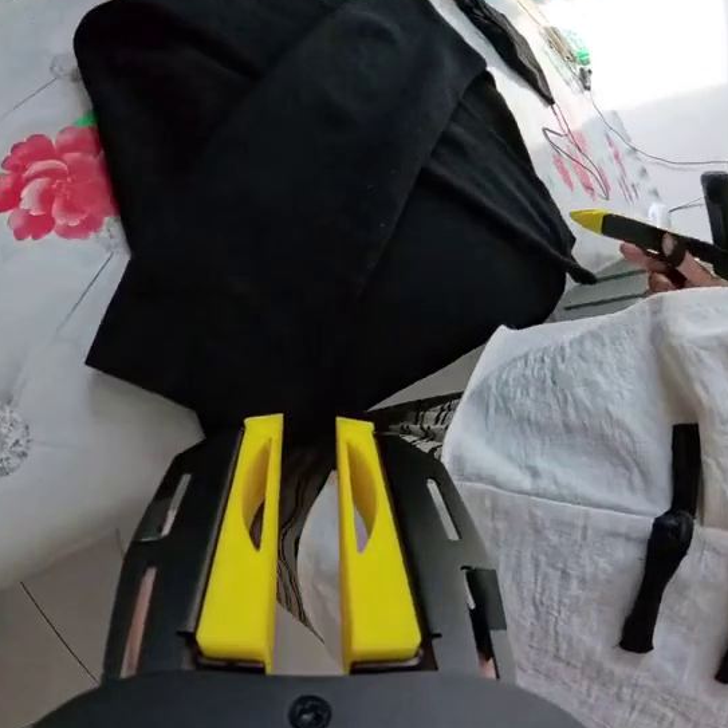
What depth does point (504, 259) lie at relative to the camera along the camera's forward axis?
0.38 metres

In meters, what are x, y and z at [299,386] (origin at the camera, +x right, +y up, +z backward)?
(-0.037, -0.012, -0.214)

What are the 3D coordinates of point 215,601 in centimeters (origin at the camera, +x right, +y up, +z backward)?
(-2.8, -4.4, -5.8)

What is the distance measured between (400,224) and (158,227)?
18.2cm

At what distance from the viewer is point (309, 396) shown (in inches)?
8.66

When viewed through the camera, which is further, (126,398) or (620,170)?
(620,170)

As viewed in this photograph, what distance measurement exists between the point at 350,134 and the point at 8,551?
1.089 ft

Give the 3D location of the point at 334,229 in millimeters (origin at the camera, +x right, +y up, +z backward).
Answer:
(-17, 86, -235)

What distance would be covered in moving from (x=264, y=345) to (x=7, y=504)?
15.5cm

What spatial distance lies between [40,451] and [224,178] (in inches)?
6.81

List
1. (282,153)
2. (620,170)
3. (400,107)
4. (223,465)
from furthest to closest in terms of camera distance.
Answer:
1. (620,170)
2. (400,107)
3. (282,153)
4. (223,465)

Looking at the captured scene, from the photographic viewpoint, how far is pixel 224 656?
0.05 meters

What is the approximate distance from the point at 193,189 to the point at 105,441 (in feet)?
0.46

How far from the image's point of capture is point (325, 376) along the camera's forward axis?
230 millimetres

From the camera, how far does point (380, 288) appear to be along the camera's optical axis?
0.889 ft

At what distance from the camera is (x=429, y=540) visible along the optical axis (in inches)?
3.05

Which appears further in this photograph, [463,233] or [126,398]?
[463,233]

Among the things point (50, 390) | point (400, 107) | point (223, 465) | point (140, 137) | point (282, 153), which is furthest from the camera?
point (400, 107)

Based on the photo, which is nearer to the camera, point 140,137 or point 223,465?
point 223,465

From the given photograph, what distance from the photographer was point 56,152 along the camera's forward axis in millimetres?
151

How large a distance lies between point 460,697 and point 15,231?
24.4 cm

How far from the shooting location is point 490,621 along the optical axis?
6.2cm

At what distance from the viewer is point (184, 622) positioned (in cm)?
5.2
